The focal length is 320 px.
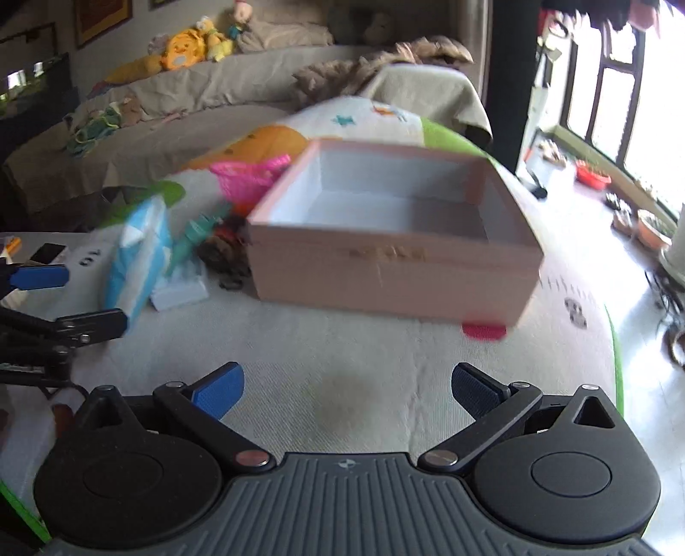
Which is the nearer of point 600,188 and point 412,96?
point 412,96

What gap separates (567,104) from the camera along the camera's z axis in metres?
2.633

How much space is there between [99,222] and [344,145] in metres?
1.477

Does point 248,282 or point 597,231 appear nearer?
point 248,282

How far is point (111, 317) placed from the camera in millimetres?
148

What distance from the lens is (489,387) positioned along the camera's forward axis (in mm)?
94

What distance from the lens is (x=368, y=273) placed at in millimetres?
209

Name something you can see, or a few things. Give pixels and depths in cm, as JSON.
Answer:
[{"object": "teal toy", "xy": [195, 240], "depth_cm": 26.1}, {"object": "box", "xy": [385, 240], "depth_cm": 19.1}]

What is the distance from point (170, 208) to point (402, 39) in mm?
1410

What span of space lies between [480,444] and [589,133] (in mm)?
3773

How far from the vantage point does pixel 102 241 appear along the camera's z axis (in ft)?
1.000

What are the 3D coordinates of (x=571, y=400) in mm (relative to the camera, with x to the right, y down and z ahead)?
(64, 32, 70)

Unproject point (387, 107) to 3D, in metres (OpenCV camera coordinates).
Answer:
(0.092, -0.407, 0.632)

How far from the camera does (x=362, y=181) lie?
366 millimetres

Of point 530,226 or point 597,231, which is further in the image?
point 597,231

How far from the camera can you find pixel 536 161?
7.104 feet

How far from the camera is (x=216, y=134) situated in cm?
93.0

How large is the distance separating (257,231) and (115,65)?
8.117 ft
